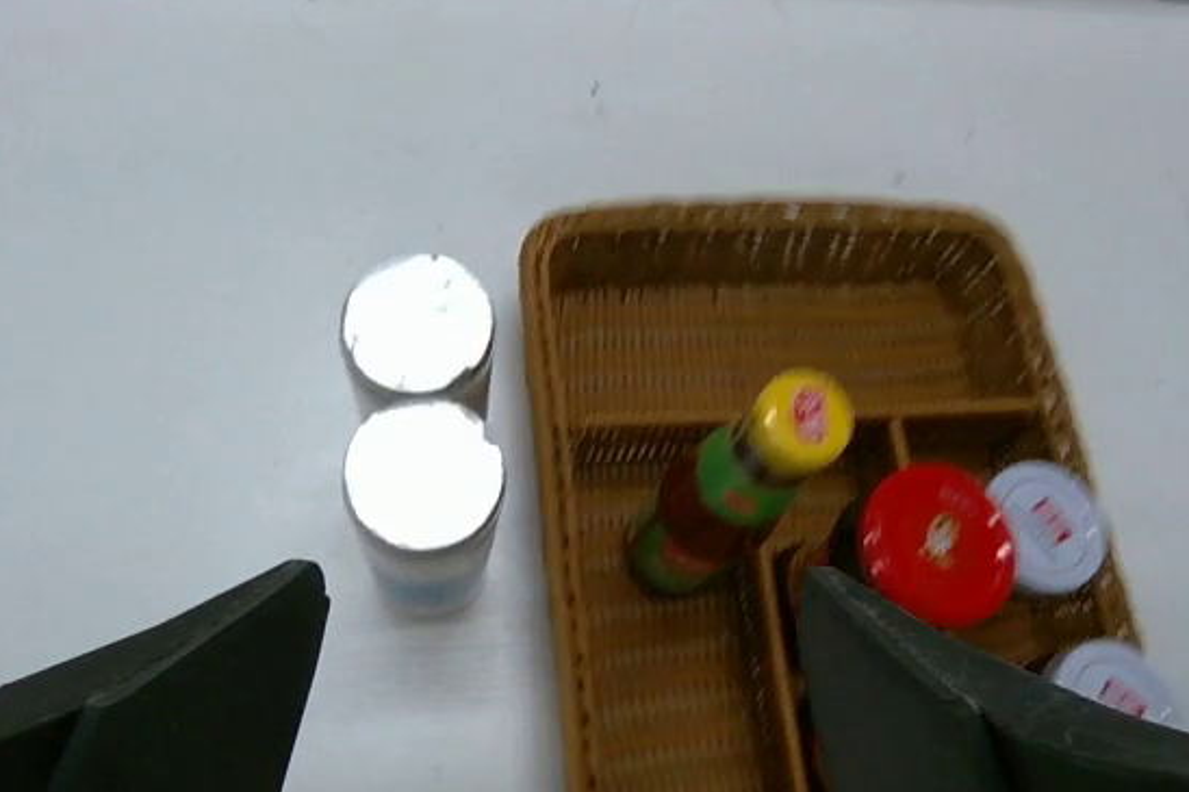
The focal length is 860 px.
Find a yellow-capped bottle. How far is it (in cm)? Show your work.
Position in the image: (725, 491)
Edge pixels: (703, 439), (775, 526)
Apparent size = √((775 − 703)² + (526 − 439)²) = 113 px
True size ≈ 4.4 cm
Depth = focal length × true size ÷ apparent size = 860 × 4.4 ÷ 113 = 33.5 cm
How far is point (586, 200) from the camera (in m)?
0.530
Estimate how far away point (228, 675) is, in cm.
11.2
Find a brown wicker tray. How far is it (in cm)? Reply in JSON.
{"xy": [662, 311], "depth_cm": 50.4}
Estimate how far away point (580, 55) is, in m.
0.565
